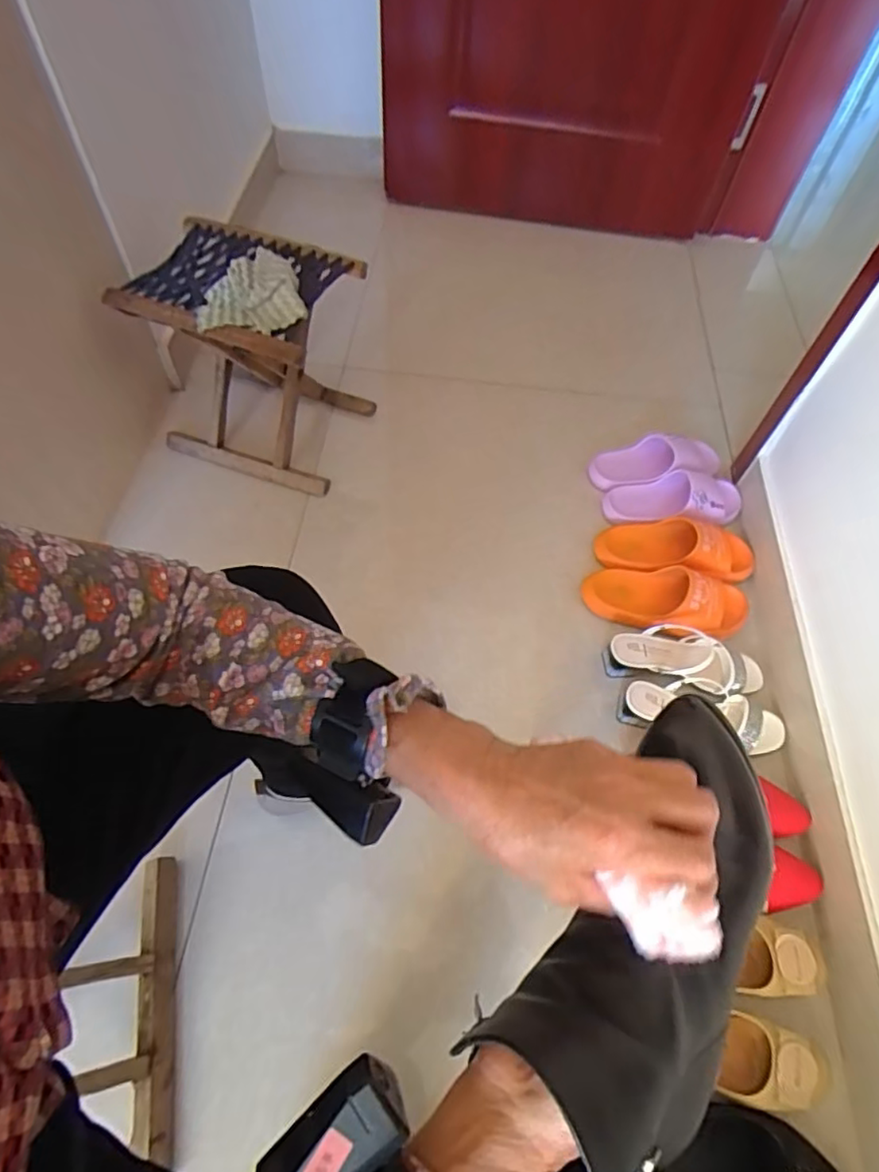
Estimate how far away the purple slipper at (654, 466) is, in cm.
114.7
